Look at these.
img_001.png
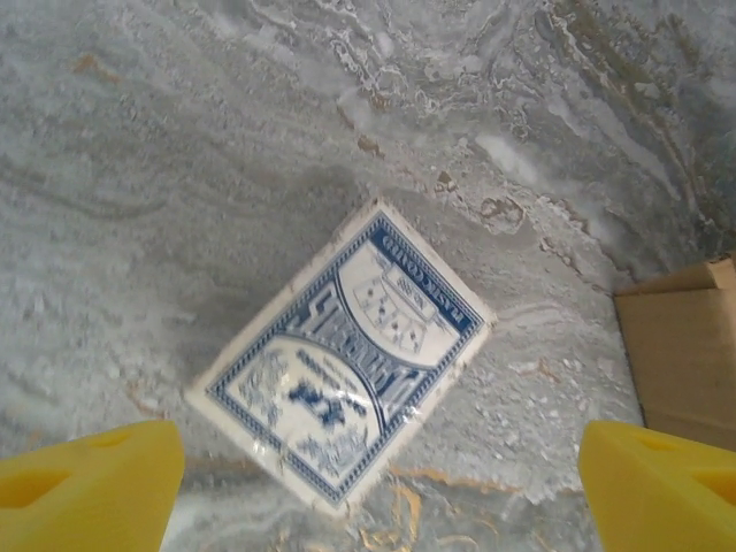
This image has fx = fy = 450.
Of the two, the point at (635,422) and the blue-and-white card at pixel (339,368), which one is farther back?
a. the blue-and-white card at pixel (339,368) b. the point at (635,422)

b. the point at (635,422)

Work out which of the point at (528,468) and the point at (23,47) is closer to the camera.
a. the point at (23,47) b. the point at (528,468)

a. the point at (23,47)

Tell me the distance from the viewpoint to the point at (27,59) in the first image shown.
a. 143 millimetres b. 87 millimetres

a. 143 millimetres

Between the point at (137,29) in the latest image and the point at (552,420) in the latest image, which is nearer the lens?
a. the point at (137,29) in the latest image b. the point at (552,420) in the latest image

a. the point at (137,29) in the latest image

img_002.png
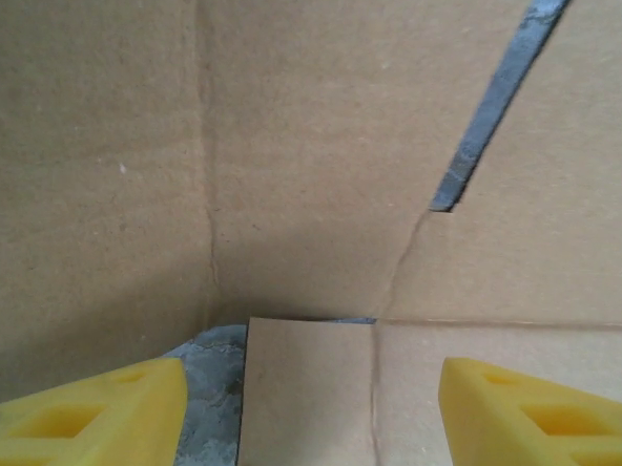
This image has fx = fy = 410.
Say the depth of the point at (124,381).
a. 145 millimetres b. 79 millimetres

b. 79 millimetres

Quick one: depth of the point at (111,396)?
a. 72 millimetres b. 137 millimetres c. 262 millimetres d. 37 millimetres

a. 72 millimetres

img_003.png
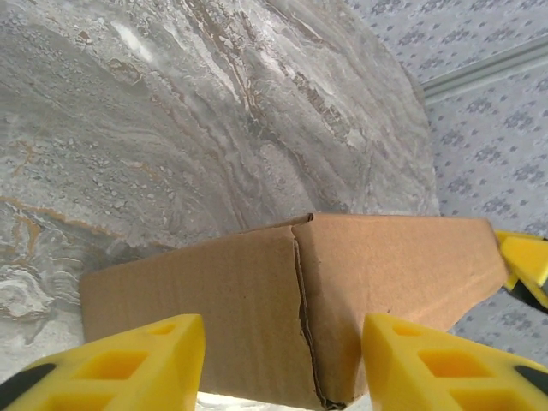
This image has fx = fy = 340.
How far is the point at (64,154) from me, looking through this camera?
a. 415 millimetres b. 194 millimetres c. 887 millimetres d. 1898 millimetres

b. 194 millimetres

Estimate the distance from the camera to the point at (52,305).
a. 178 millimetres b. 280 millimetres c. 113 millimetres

a. 178 millimetres

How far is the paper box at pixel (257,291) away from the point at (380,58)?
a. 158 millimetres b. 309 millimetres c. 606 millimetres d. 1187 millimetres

c. 606 millimetres

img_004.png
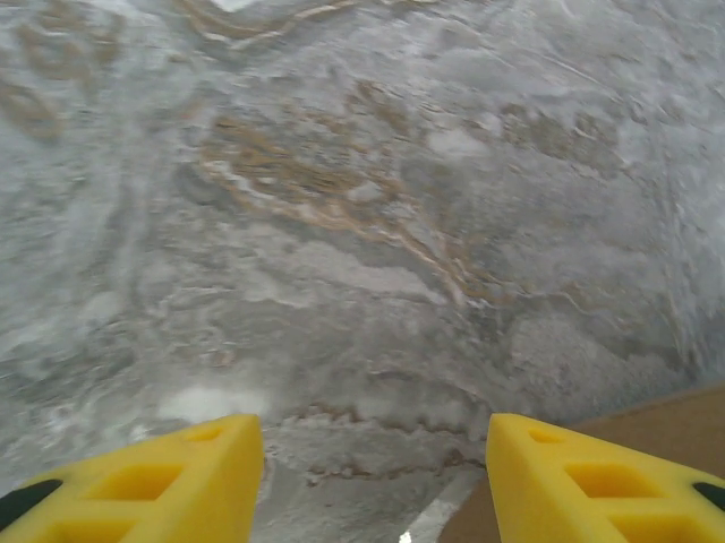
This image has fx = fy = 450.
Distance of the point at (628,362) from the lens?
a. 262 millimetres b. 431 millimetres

a. 262 millimetres

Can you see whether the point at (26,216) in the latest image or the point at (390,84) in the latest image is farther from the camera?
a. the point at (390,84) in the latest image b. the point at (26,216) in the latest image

a. the point at (390,84) in the latest image

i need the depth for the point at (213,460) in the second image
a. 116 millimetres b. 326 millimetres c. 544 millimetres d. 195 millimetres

a. 116 millimetres

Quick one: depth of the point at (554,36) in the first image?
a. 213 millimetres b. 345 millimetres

a. 213 millimetres

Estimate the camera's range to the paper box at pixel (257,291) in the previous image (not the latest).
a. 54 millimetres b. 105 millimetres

b. 105 millimetres

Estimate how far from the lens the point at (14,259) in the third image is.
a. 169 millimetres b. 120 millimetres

a. 169 millimetres

